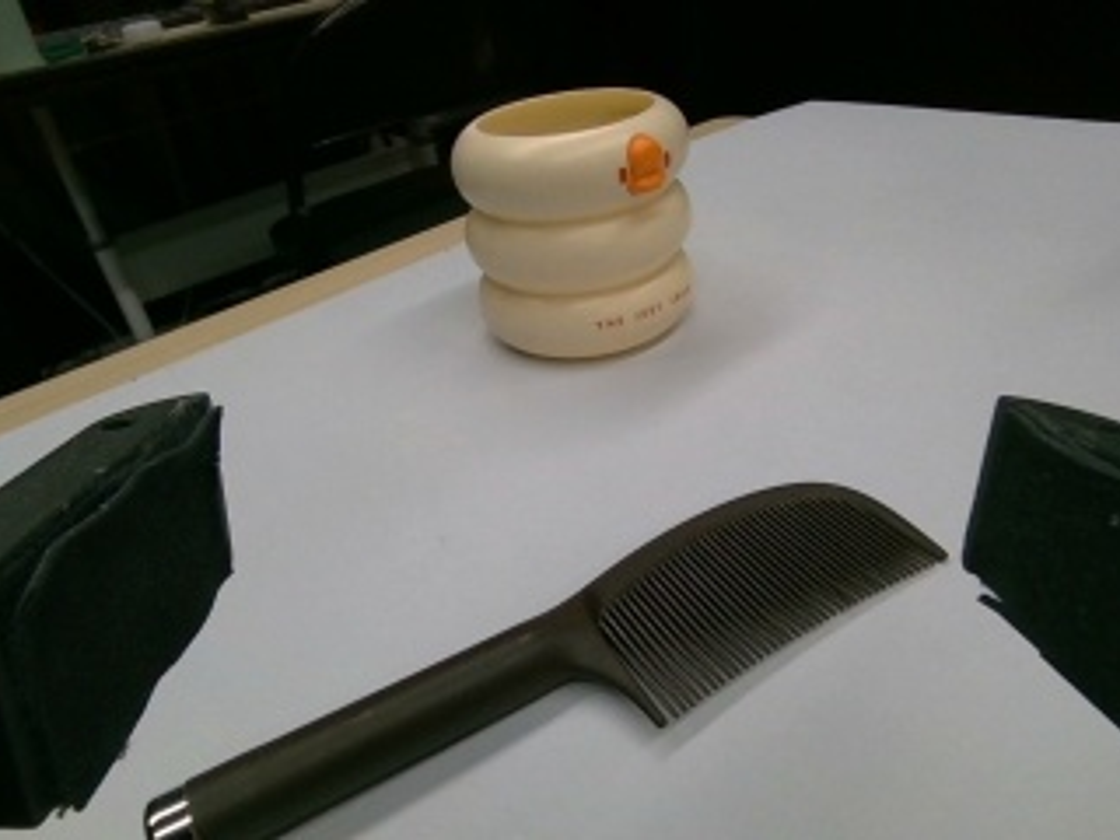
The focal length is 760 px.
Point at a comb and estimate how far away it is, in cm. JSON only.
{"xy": [796, 551], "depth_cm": 22.4}
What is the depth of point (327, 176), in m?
1.514
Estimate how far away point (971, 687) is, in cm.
18.7
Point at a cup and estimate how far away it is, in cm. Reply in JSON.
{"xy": [572, 159], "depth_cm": 29.2}
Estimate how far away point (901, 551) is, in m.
0.223
